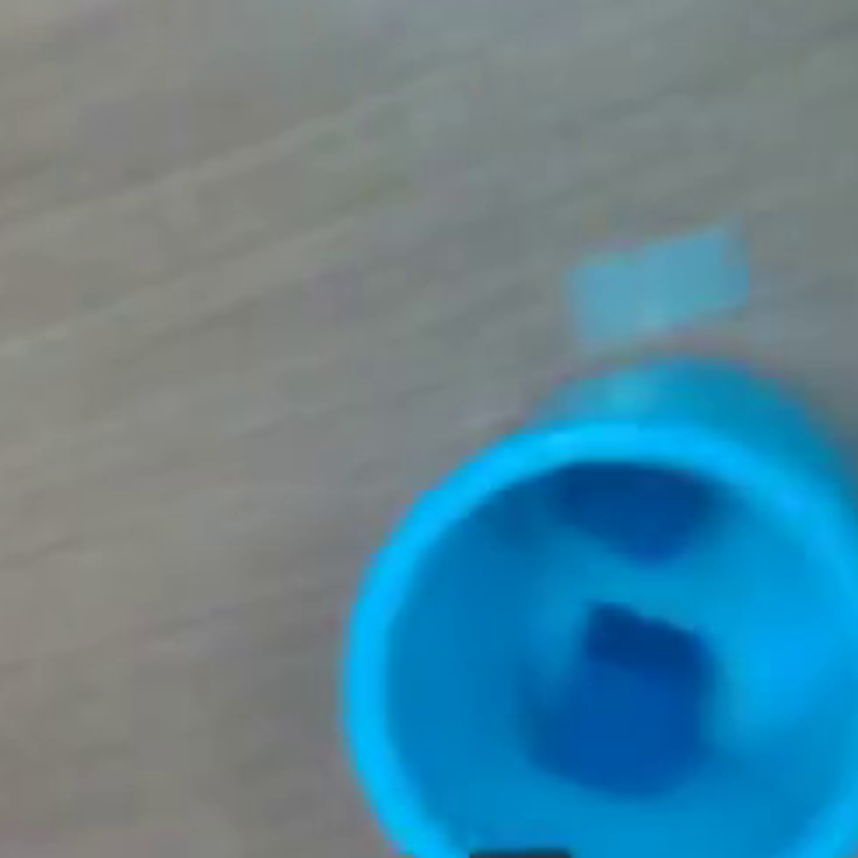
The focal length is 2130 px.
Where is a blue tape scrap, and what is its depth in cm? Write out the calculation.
Location: (667, 285)
Endpoints: (573, 307), (748, 270)
Size in pixels = √((748 − 573)² + (307 − 270)²) = 179 px
Real size ≈ 3.7 cm
Depth = focal length × real size ÷ size in pixels = 2130 × 3.7 ÷ 179 = 44.0 cm
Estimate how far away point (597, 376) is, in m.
0.43
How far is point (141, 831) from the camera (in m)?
0.47
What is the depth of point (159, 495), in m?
0.45
